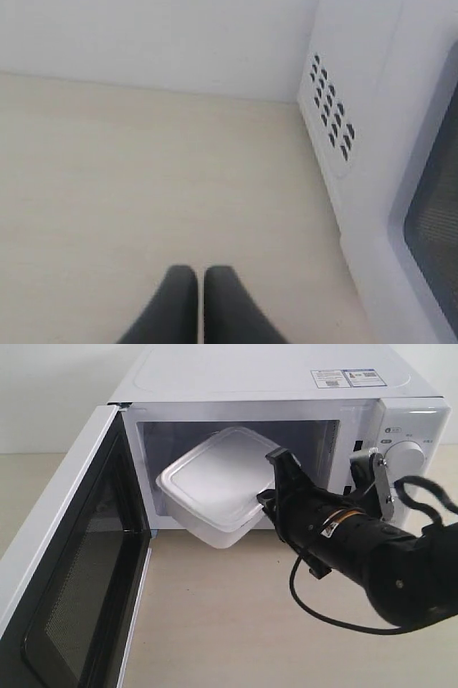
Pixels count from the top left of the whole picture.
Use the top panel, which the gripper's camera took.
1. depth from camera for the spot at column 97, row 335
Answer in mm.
Approximately 348mm.
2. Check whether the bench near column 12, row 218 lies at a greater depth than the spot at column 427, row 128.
Yes.
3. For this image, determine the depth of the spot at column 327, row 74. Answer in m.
Approximately 0.548m.
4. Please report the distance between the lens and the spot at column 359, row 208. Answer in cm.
Approximately 41.7cm.
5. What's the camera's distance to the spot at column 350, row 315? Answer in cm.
Approximately 39.7cm.
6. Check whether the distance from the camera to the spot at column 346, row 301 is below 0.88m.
Yes.
